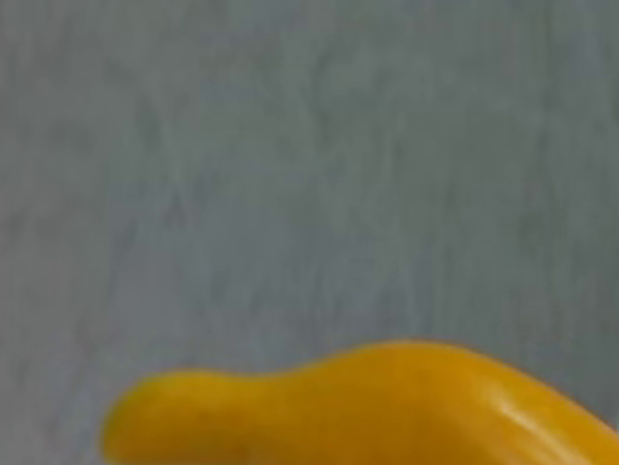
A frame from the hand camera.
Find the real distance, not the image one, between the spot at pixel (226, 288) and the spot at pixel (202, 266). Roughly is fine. About 18 mm
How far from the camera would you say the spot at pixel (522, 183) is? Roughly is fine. About 749 mm
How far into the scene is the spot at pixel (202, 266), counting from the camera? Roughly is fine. About 643 mm
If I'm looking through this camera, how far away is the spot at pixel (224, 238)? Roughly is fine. About 646 mm
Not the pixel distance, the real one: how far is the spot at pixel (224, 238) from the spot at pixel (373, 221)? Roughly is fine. About 86 mm
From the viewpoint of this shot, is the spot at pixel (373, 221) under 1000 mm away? Yep
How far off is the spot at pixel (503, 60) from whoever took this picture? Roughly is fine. About 713 mm
